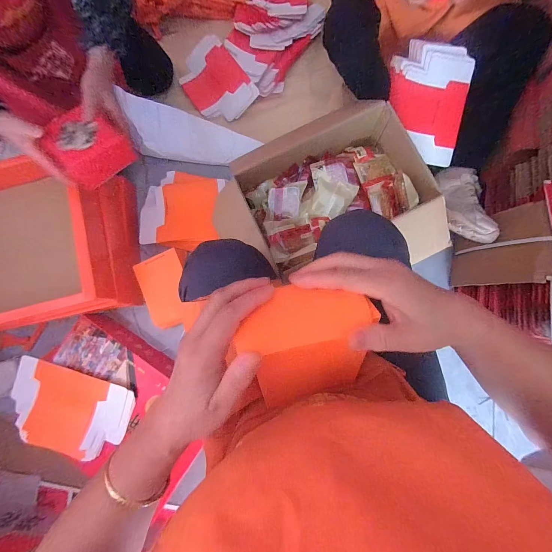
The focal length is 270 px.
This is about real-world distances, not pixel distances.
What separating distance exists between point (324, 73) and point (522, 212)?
67.1 centimetres

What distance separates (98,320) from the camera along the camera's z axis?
0.713 m

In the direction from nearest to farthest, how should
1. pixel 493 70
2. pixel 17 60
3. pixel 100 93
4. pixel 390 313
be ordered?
pixel 390 313
pixel 100 93
pixel 17 60
pixel 493 70

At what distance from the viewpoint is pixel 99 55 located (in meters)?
0.474

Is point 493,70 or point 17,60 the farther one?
point 493,70

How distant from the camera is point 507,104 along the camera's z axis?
690 mm

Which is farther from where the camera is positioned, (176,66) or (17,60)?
(176,66)

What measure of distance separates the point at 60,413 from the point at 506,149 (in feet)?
4.492

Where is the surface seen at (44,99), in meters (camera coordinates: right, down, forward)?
(-0.546, -0.416, 0.639)

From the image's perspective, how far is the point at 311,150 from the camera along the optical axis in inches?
27.02

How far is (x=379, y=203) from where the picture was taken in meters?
0.666

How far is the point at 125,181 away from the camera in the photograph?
77.1 cm

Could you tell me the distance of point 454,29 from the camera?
685 millimetres

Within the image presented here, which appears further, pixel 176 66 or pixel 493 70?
pixel 176 66

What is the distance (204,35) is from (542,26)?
0.844m

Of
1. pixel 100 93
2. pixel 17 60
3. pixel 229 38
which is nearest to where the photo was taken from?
pixel 100 93

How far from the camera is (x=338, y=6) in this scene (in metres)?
0.634

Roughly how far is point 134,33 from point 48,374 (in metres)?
0.951

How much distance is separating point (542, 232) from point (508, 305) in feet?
0.553

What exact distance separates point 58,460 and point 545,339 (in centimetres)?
122.5

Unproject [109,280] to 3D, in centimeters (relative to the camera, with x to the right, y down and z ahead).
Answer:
(-40.7, 1.1, 66.5)

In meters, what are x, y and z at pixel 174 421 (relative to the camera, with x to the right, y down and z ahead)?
(-0.085, 0.121, 0.227)

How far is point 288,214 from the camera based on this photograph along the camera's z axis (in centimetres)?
70.2
